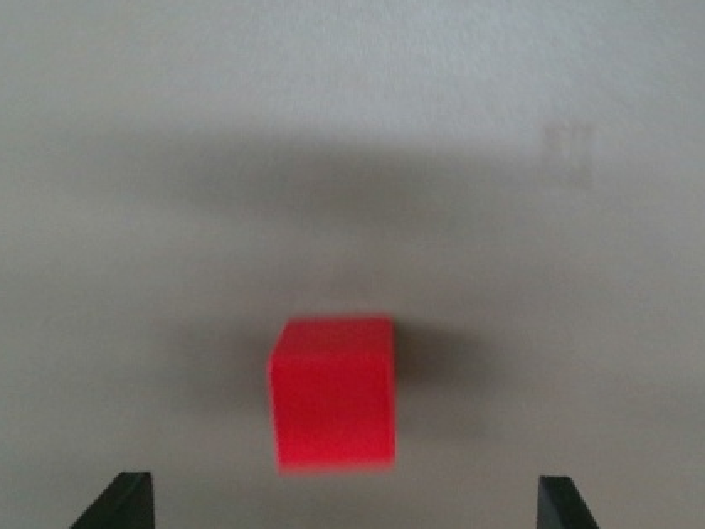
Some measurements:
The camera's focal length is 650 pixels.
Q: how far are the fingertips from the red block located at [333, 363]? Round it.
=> It's 8 cm.
